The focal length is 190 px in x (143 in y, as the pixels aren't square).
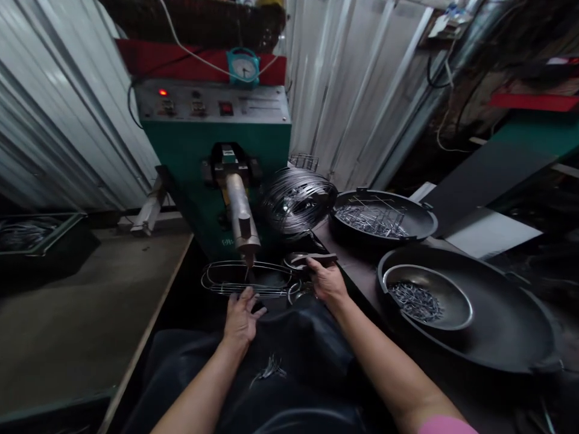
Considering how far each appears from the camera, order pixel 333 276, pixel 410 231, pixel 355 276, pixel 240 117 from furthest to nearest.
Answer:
pixel 410 231 → pixel 355 276 → pixel 240 117 → pixel 333 276

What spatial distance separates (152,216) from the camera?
439 mm

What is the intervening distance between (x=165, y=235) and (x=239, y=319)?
130.4cm

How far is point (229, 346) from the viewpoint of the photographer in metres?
0.311

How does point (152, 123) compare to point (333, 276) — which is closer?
point (333, 276)

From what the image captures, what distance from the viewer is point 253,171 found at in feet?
1.767

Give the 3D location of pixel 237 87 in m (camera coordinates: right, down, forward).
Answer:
(-0.131, -0.429, 0.487)

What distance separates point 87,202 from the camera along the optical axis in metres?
1.167

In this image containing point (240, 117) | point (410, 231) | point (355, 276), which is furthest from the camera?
point (410, 231)

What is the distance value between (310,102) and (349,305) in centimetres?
123.7

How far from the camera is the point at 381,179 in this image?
1.705 m

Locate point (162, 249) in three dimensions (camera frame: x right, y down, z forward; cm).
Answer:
(-87.1, 29.9, 128.8)

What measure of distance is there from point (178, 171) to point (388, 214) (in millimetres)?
852

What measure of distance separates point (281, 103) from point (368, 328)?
0.686m

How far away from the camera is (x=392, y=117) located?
1281 millimetres

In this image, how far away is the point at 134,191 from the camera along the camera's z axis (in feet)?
3.850

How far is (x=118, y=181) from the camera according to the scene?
3.627 feet

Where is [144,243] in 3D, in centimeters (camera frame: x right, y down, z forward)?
(-102.2, 25.3, 132.6)

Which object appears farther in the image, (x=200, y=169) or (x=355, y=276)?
(x=355, y=276)

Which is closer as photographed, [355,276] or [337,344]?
[337,344]

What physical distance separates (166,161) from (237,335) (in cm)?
55.1

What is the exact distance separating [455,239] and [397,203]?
3.924 ft

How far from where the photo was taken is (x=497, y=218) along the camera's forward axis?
135.9 centimetres
